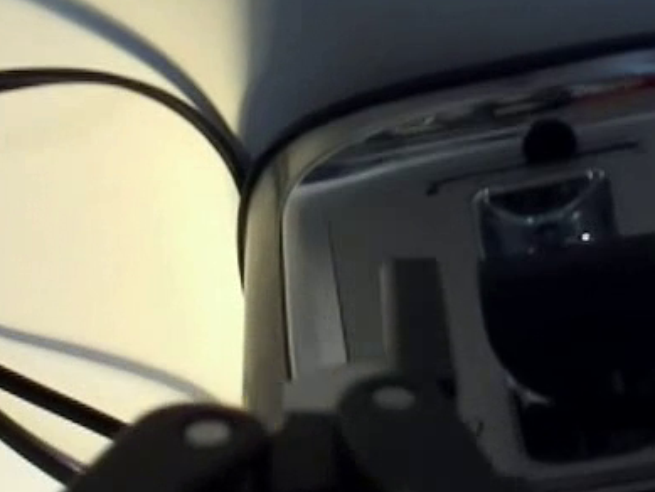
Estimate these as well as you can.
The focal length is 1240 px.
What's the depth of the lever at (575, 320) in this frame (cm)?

about 25.2cm

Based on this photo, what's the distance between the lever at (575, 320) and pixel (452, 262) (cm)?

about 5.0cm

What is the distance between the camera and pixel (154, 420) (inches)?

about 4.8in

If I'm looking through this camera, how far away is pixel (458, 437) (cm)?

about 12.1cm

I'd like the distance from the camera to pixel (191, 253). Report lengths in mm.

about 401mm

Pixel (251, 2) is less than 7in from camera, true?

nope

